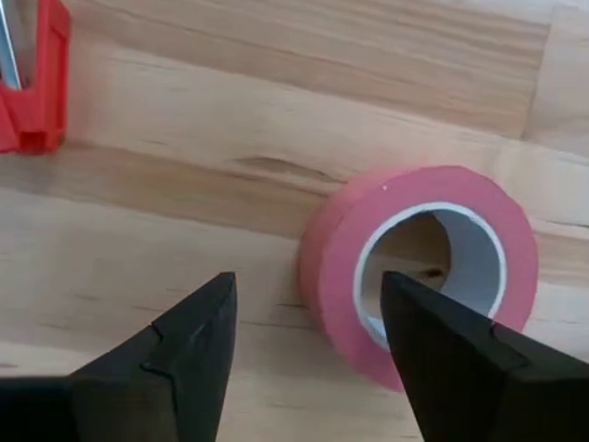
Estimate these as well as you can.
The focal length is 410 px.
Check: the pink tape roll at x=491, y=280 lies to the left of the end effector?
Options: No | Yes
No
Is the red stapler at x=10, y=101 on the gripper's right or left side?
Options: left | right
left
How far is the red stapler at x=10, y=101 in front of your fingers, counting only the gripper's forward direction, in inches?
0.3 in
